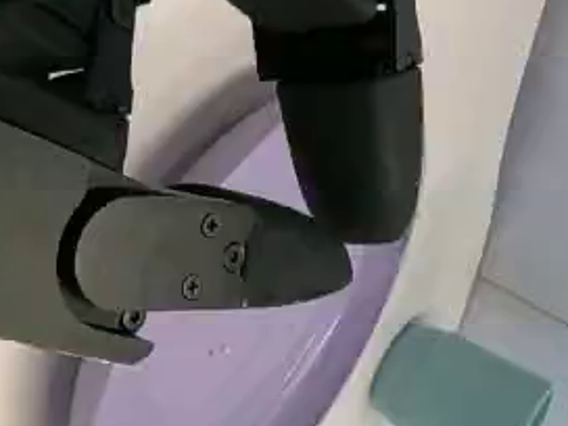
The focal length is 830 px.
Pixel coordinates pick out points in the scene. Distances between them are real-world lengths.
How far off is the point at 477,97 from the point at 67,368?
283mm

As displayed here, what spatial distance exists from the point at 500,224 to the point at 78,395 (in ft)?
1.250

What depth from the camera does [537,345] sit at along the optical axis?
58.4cm

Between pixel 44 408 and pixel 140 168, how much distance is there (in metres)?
0.086

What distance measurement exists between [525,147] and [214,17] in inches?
13.08

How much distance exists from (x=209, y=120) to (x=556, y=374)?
1.330ft

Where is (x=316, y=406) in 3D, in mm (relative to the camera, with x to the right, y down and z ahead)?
(15, 87, 382)

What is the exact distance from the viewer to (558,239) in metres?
0.540

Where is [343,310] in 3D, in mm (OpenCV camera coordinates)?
(27, 44, 385)

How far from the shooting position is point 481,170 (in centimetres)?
52.1

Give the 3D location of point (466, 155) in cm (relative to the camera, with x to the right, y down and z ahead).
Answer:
(10.8, -3.5, 48.8)

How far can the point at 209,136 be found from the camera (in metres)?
0.273

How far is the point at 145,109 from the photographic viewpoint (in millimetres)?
240

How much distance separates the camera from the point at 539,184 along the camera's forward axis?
53.2cm

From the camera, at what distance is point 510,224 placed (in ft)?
1.838

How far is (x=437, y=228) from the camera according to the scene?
49.9cm

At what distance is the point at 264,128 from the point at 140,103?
0.137ft

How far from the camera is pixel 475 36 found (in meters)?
0.418
